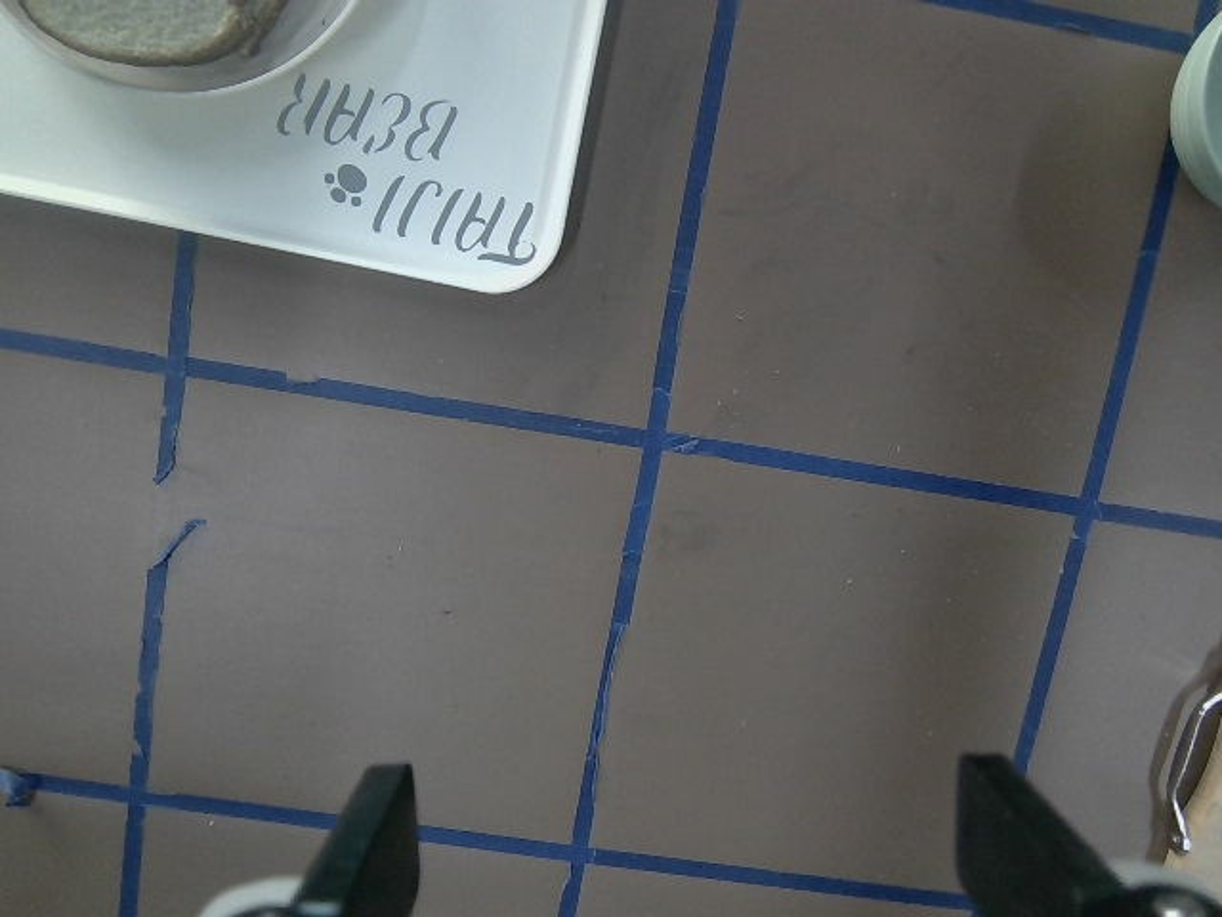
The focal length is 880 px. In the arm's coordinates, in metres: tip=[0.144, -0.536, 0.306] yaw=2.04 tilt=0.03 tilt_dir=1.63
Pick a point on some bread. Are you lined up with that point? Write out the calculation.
Bread: at (146, 33)
Going straight down, the gripper lands at: (621, 507)
Offset right in the image ≈ -0.213 m
Offset up in the image ≈ 0.229 m
Image right, in the arm's axes = (cos(yaw), sin(yaw)) = (cos(2.04), sin(2.04)) = (-0.452, 0.892)
Image up, in the arm's axes = (-sin(yaw), cos(yaw)) = (-0.892, -0.452)
Move = offset right × image right + offset up × image up = -0.213 × (-0.452, 0.892) + 0.229 × (-0.892, -0.452) = (-0.108, -0.294) m
Target = tip + move = (0.144, -0.536) + (-0.108, -0.294) = (0.036, -0.830) m
Distance to move = √((-0.108)² + (-0.294)²) = 0.313 m
Lined up (within 0.02 m)? 0.313 ≥ 0.02, so no
